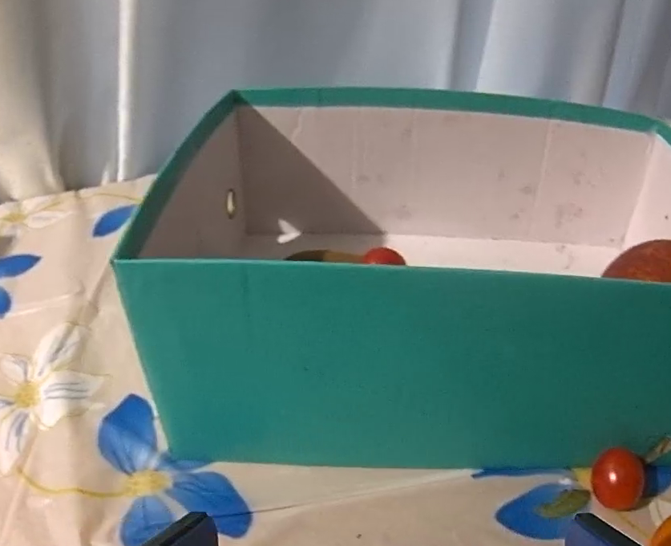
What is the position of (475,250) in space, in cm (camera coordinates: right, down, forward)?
(9.6, -1.6, 40.5)

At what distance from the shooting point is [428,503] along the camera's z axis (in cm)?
24.1

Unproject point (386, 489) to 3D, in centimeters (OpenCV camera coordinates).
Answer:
(2.1, 9.3, 24.8)

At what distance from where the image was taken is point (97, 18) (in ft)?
1.428

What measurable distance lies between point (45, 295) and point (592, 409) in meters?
0.341

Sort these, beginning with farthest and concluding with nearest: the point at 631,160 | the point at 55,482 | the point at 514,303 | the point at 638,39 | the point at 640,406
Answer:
the point at 638,39 > the point at 631,160 > the point at 55,482 > the point at 640,406 > the point at 514,303

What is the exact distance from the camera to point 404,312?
20.4 cm

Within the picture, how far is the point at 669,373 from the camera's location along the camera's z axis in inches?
8.38

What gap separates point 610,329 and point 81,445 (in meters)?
0.244

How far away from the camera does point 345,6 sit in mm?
505

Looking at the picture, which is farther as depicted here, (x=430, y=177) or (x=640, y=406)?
(x=430, y=177)

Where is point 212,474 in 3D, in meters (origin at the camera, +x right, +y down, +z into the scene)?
(-0.057, 0.089, 0.257)

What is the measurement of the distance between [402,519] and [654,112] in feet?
1.976

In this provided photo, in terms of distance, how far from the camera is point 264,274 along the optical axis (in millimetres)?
200

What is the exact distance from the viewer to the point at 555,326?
0.203m

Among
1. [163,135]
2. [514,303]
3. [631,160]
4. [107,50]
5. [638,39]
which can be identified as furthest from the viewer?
[638,39]

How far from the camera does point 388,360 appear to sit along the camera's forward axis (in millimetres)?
218

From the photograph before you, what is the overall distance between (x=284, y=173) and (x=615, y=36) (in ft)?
1.320

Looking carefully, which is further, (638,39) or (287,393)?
(638,39)

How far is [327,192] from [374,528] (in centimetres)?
23.8

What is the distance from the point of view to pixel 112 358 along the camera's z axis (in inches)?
12.78

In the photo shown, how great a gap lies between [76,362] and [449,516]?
0.721 feet

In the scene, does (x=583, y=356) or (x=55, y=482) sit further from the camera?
(x=55, y=482)
